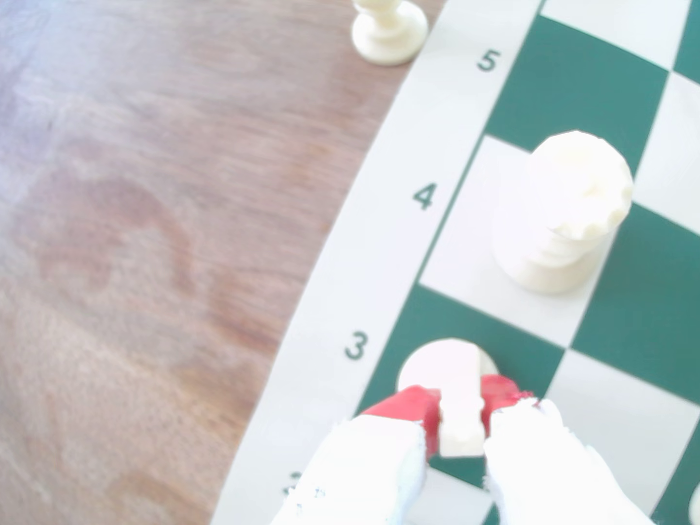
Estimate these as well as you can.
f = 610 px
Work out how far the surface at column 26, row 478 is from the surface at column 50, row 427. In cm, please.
2.6 cm.
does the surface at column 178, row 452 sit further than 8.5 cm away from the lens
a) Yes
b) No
a)
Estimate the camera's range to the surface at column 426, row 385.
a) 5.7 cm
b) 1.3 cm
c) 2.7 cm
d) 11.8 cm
d)
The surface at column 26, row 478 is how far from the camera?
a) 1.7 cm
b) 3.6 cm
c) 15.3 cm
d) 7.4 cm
c)
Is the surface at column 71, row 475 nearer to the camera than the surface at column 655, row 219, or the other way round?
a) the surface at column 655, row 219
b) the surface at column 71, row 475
a)
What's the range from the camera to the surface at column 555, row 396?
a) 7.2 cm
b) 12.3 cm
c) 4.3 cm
b)
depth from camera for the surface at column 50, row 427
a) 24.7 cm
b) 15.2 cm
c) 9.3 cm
b)
